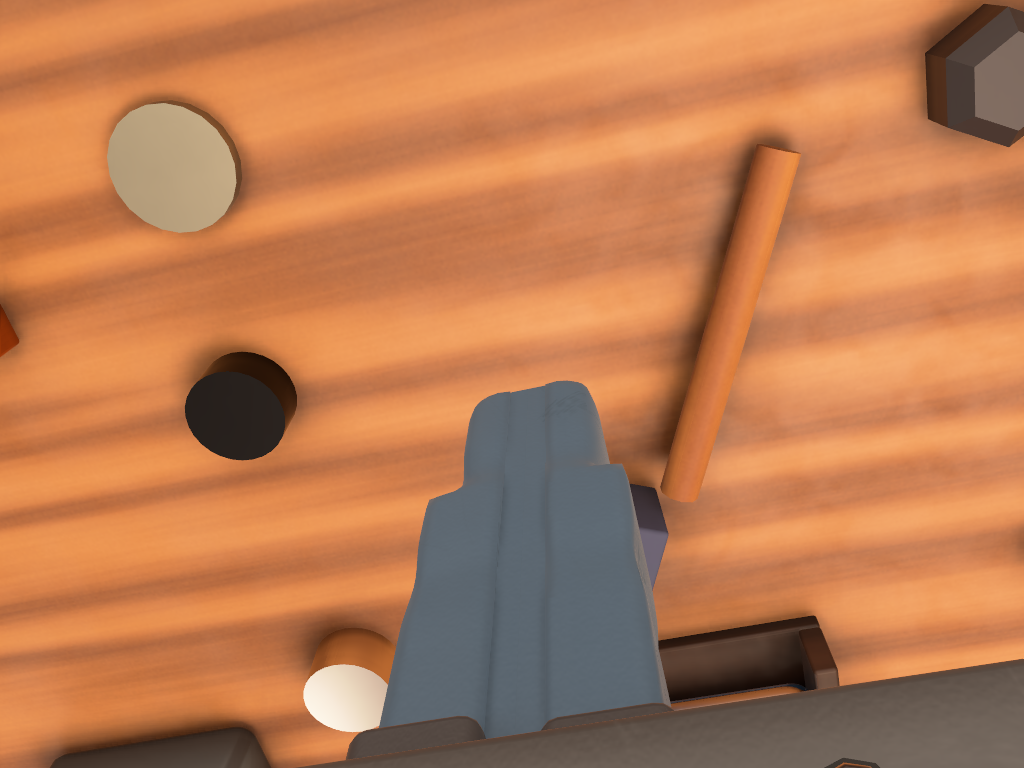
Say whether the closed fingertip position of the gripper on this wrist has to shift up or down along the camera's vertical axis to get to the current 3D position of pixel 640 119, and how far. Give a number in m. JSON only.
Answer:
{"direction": "up", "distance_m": 0.118}

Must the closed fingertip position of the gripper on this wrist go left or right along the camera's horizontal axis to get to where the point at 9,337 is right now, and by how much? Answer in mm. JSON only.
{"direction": "left", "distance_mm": 236}

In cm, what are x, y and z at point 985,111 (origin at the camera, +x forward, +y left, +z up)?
(33.4, -17.7, 10.2)

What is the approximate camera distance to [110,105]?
0.371 meters

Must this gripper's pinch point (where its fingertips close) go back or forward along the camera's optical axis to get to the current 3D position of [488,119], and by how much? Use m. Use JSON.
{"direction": "forward", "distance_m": 0.216}

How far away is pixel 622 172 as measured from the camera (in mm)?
376

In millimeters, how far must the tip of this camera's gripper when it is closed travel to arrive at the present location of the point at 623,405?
276

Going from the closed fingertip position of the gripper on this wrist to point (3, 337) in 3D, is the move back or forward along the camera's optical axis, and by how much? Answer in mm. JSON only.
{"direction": "forward", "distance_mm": 255}

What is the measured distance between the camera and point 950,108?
13.42 inches

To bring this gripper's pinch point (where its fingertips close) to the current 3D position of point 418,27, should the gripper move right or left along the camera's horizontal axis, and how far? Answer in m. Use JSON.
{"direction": "left", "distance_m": 0.042}

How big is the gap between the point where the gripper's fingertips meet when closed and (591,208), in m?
0.248

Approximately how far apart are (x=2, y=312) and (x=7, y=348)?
0.056ft

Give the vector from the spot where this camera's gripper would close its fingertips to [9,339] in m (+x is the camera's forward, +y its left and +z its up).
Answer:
(0.258, 0.236, 0.030)

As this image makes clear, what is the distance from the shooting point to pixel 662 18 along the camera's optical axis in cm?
35.0

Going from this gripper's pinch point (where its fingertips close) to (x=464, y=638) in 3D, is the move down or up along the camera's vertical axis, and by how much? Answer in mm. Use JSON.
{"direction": "down", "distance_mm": 18}

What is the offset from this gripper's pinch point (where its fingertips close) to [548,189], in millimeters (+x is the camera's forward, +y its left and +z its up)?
(228, -10, 92)

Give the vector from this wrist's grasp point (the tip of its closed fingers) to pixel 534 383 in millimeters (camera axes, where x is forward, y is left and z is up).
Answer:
(268, -6, 9)

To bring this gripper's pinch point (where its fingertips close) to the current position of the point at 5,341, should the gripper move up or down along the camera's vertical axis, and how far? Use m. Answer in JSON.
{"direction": "up", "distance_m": 0.029}
